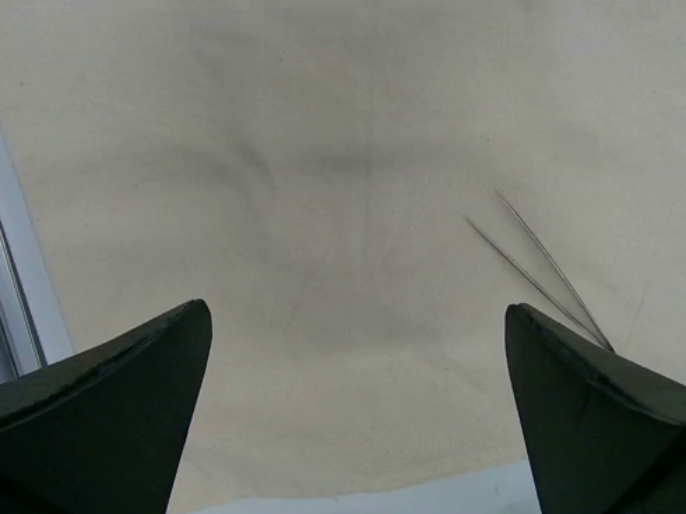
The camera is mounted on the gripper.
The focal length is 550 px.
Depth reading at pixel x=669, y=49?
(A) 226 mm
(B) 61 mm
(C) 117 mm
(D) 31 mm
A
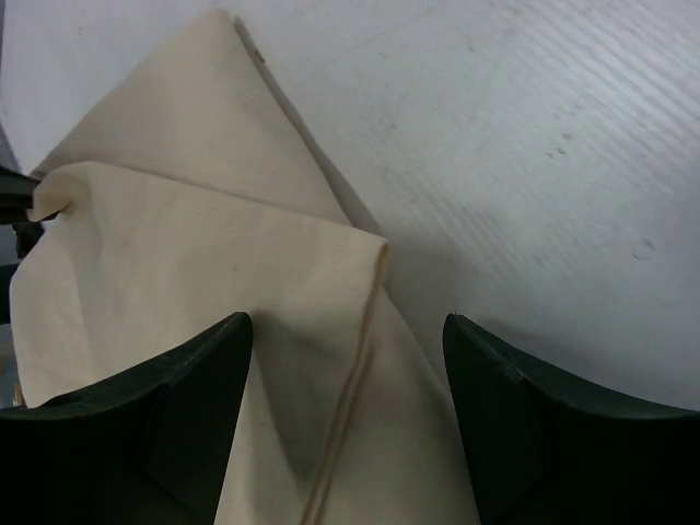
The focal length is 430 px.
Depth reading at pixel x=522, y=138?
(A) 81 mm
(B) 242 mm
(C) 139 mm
C
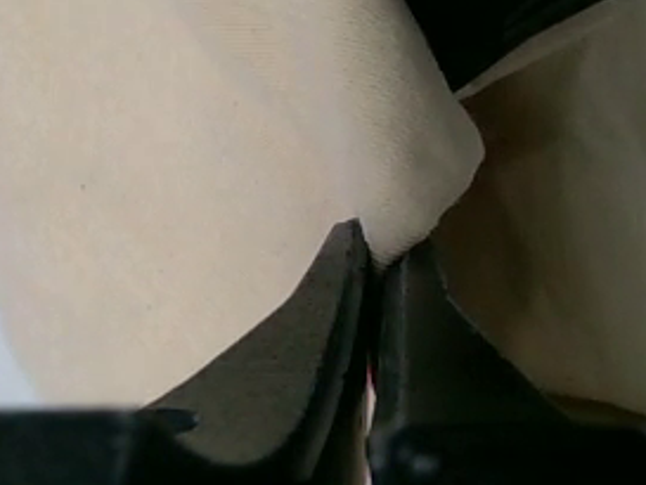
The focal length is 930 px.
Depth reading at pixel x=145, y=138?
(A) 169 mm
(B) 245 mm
B
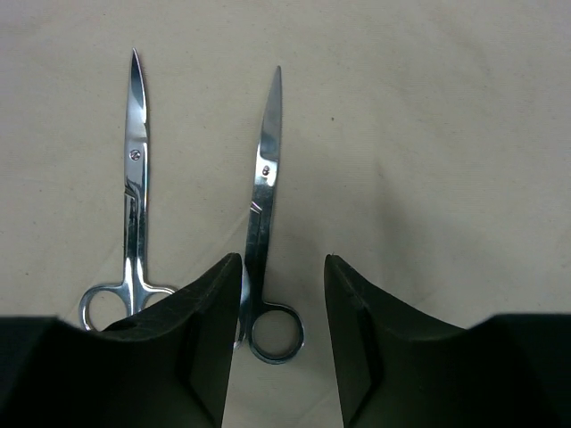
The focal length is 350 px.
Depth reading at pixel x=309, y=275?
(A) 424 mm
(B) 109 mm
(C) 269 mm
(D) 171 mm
D
